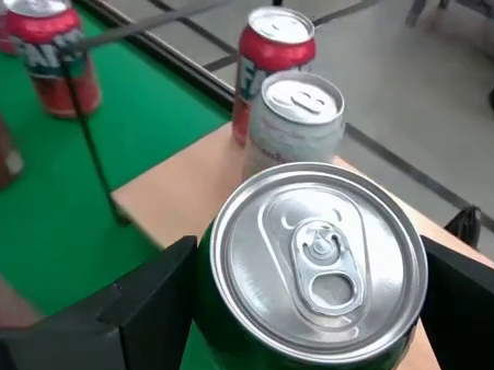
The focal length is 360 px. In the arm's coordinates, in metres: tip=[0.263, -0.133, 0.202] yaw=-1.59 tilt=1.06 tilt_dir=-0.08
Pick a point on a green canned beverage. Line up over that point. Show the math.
Green canned beverage: at (311, 263)
Where the gripper would land: (312, 253)
Gap right in the image ≈ -0.005 m
Gap up in the image ≈ -0.015 m
Image right, in the arm's axes = (cos(yaw), sin(yaw)) = (cos(-1.59), sin(-1.59)) = (-0.019, -1.000)
Image up, in the arm's axes = (-sin(yaw), cos(yaw)) = (1.000, -0.019)
Move = gap right × image right + gap up × image up = -0.005 × (-0.019, -1.000) + (-0.015) × (1.000, -0.019) = (-0.015, 0.005) m
Target = tip + move = (0.263, -0.133) + (-0.015, 0.005) = (0.248, -0.128) m
Distance to move = √((-0.015)² + 0.005²) = 0.016 m
Lined up already (within 0.02 m)? 0.016 < 0.02, so yes
